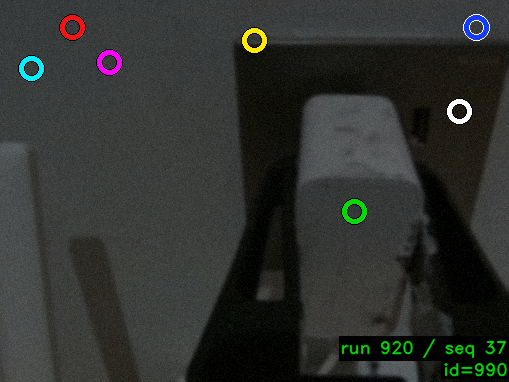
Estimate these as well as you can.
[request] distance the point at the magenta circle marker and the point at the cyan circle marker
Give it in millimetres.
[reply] roughly 25 mm
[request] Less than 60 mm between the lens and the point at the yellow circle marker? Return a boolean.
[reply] false
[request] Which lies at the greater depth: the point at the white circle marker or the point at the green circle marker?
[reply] the point at the white circle marker
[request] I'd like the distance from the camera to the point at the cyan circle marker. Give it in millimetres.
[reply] roughly 145 mm
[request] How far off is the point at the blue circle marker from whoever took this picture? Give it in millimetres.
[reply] roughly 123 mm
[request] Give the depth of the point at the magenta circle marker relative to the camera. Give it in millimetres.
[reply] roughly 141 mm
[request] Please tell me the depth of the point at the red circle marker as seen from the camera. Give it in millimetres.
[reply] roughly 137 mm
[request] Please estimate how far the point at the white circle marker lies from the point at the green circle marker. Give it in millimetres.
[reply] roughly 62 mm
